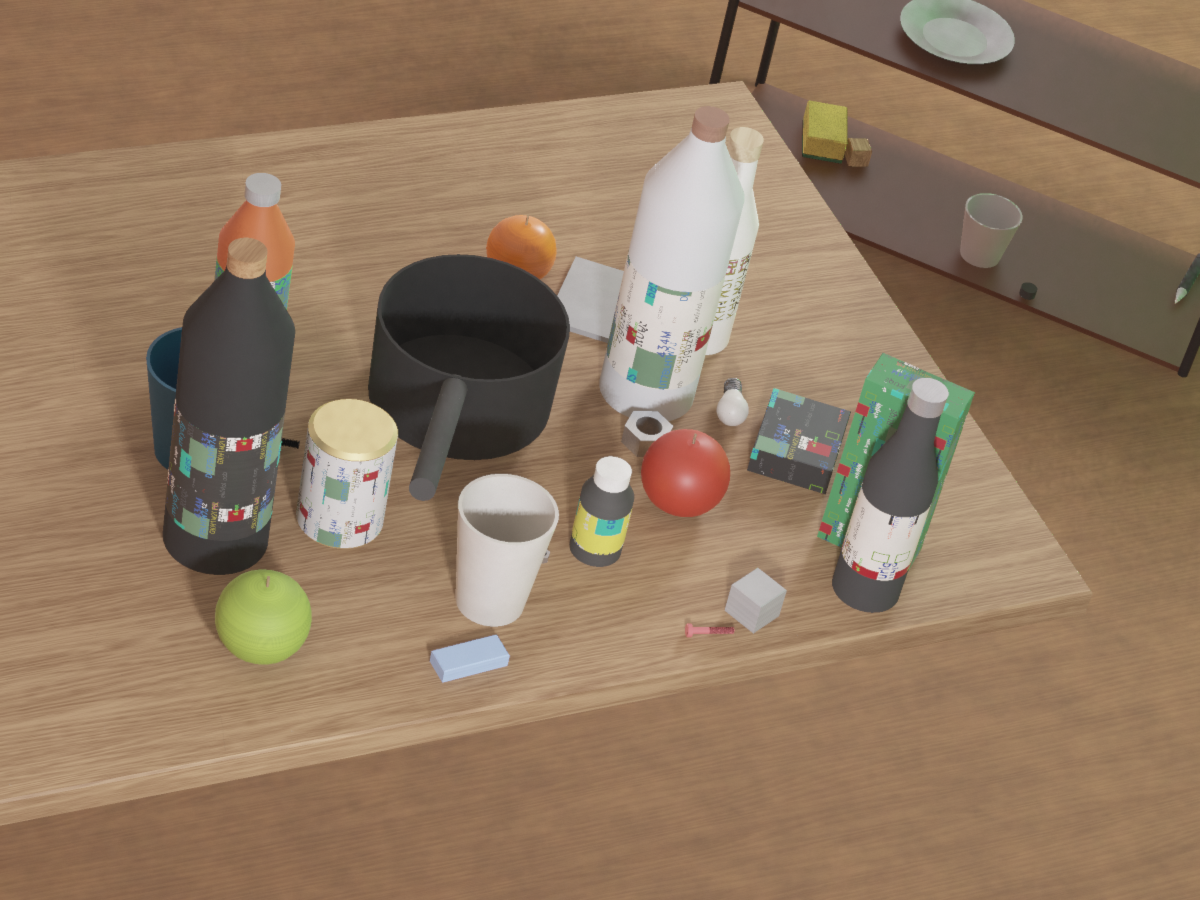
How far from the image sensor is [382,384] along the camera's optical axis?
2566mm

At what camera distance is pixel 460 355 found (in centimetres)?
266.8

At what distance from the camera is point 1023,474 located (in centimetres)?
409.3

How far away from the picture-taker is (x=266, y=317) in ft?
7.433

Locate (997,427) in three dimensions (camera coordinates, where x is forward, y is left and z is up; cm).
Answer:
(415.8, -56.2, 3.2)

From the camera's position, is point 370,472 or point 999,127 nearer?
point 370,472

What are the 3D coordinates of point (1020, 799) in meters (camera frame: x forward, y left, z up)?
(3.643, -0.521, -0.433)

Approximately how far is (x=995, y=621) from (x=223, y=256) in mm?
738

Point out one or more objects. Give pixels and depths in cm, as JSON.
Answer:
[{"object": "bolt", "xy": [707, 630], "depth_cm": 245.9}]

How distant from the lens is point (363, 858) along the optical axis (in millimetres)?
3402

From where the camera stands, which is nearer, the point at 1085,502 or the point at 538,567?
the point at 538,567

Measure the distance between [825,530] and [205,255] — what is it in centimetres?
63.3

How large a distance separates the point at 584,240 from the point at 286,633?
658 mm

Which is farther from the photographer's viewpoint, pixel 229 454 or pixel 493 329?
pixel 493 329

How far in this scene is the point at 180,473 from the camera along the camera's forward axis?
2364mm

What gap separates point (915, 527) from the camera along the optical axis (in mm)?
2457

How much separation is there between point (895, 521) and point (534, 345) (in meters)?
0.402

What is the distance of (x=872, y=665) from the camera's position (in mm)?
3770
